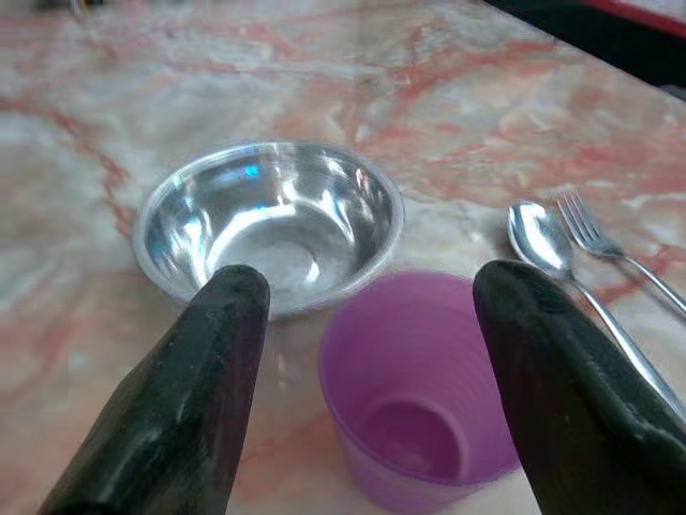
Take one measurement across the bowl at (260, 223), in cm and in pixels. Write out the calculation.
Actual size ≈ 14.3 cm
Edge pixels: (145, 205), (395, 245)
Size in the image = √((395 − 145)² + (245 − 205)²) = 253 px
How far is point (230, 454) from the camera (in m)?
0.073
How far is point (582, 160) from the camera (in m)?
0.368
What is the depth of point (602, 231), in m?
0.302
